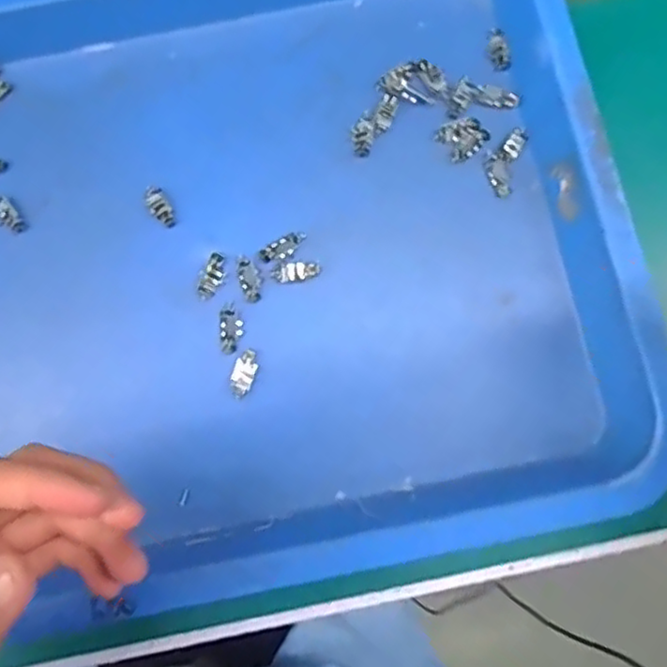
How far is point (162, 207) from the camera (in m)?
0.375
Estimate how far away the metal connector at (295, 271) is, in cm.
36.5
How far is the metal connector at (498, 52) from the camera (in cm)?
39.3
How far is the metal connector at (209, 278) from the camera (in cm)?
36.6
